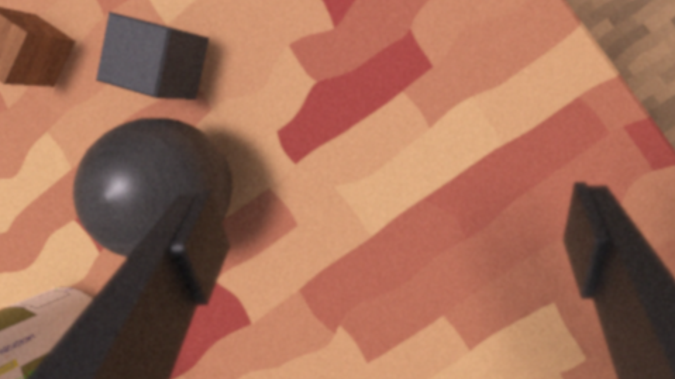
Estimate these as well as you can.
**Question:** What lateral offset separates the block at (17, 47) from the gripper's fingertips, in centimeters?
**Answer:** Left 19 centimeters

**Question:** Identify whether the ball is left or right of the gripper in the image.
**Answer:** Left

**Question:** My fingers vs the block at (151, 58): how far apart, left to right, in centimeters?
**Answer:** Left 12 centimeters

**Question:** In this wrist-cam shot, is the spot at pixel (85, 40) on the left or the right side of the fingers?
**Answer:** Left

